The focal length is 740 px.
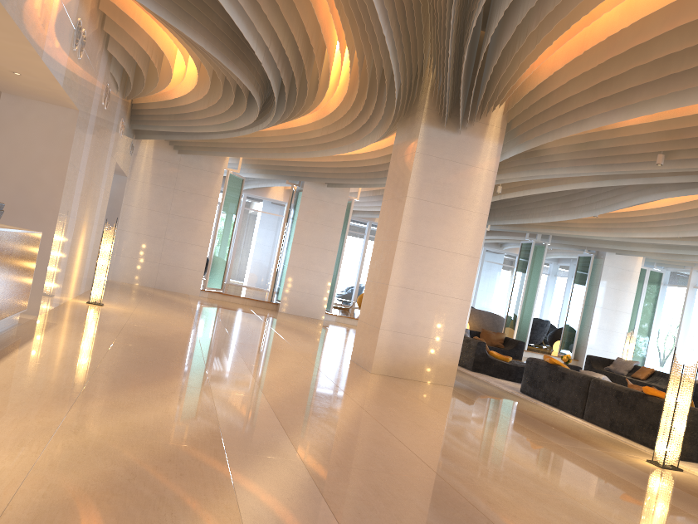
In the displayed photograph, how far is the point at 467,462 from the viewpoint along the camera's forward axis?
5.67 m

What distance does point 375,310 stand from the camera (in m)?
10.6

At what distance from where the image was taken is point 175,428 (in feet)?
16.2

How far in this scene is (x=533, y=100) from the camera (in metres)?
9.29

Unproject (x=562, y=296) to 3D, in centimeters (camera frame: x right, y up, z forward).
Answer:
(838, -137, 2874)

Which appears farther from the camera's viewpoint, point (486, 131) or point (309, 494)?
point (486, 131)

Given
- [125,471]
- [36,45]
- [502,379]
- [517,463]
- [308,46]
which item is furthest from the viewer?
[502,379]

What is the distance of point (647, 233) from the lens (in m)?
16.7

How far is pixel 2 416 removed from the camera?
4.40 meters

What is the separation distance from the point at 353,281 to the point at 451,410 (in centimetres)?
1971

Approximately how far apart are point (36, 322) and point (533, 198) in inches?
468

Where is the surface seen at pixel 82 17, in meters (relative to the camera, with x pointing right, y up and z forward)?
(-2.94, 2.70, 8.28)

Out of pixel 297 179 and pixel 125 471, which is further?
pixel 297 179

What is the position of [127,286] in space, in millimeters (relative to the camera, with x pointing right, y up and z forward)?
(-5249, -595, 17518)

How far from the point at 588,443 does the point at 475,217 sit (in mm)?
3804

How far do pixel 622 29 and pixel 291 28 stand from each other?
3420 millimetres

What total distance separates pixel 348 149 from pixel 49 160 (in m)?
5.87

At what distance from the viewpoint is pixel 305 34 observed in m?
8.94

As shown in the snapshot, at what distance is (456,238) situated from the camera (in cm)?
1039

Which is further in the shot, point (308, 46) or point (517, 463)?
point (308, 46)

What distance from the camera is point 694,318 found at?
21.3 meters

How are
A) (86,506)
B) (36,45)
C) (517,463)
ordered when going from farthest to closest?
(36,45), (517,463), (86,506)

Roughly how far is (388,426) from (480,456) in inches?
35.4
